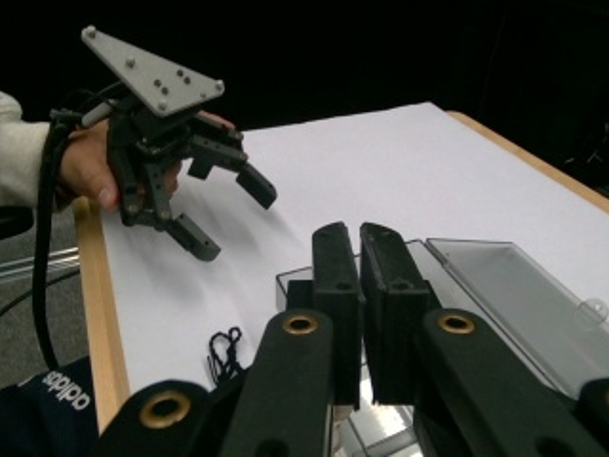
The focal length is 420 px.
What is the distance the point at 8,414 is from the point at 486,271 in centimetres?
38.7

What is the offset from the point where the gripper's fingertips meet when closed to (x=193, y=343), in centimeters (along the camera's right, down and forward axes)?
(-9.0, 7.4, 17.9)

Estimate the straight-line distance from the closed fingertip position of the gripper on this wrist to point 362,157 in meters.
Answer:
0.418

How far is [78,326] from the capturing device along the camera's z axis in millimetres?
1080

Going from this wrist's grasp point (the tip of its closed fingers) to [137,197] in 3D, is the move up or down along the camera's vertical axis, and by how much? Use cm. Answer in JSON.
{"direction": "up", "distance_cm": 2.9}

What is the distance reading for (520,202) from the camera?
18.07 inches

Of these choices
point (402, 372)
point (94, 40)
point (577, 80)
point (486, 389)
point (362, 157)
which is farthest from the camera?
point (577, 80)

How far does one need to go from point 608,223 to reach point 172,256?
0.454 metres

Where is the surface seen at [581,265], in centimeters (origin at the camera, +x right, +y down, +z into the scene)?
(26.4, 3.5, 38.3)

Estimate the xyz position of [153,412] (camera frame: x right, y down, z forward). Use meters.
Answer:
(-0.020, 0.025, 0.056)

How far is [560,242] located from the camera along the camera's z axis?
406 mm

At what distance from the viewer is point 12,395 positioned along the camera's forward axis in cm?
30.1

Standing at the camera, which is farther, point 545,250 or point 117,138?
point 545,250

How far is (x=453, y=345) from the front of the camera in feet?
0.204

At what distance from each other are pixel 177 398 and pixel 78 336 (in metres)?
1.170

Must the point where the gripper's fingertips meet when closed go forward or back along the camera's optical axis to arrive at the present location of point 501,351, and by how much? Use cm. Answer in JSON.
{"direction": "back", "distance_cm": 5.2}

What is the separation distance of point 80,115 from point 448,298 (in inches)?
12.35

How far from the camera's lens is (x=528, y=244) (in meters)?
0.402

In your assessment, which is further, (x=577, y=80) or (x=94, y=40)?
(x=577, y=80)

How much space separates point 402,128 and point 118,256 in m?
0.411

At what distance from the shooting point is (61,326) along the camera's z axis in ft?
3.537

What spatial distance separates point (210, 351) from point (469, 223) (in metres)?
0.287

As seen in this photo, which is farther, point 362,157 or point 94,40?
point 362,157

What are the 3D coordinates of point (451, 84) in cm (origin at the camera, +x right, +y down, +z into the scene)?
(55.5, -54.0, 153.2)

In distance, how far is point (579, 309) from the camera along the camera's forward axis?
33.8cm

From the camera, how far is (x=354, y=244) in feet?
1.263

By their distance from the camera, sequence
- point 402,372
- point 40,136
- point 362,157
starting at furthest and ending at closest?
point 362,157 > point 40,136 > point 402,372
